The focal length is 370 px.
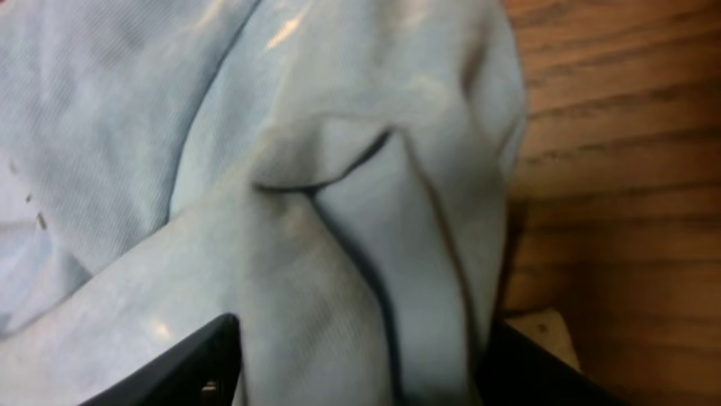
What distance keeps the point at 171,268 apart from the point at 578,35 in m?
0.13

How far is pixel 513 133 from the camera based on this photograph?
9.6 centimetres

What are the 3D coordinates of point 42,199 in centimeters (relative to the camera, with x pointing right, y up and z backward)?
(-9.1, 0.1, -10.5)

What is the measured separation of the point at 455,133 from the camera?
86 millimetres

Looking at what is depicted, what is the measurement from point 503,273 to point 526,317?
0.041ft

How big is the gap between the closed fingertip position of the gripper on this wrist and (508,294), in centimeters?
4.2

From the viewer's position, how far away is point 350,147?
0.291 ft

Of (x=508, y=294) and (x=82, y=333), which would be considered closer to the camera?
(x=508, y=294)

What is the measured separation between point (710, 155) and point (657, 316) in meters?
0.04

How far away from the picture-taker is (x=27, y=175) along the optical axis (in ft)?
0.33

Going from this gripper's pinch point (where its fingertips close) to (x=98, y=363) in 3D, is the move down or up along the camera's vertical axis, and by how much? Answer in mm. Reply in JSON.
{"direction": "down", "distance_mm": 20}

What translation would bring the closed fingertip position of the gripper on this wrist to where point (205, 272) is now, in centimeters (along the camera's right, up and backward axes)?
(-4.1, 1.5, -0.5)

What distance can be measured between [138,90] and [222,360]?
74 mm

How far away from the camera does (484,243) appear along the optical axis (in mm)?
91

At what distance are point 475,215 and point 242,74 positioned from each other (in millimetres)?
72

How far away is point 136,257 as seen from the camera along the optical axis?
110 millimetres

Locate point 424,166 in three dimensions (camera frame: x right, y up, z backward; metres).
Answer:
(0.016, 0.008, -0.086)

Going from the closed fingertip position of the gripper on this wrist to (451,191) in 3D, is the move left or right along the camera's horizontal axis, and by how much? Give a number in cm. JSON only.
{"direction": "right", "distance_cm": 2.3}

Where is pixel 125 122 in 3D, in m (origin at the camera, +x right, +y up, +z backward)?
(-0.064, 0.022, -0.100)

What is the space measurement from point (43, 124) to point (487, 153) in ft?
0.38

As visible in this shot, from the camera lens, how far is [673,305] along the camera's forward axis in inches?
3.36

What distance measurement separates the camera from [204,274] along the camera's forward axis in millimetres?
100

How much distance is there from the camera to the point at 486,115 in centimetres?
9.2

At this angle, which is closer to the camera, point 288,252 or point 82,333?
point 288,252
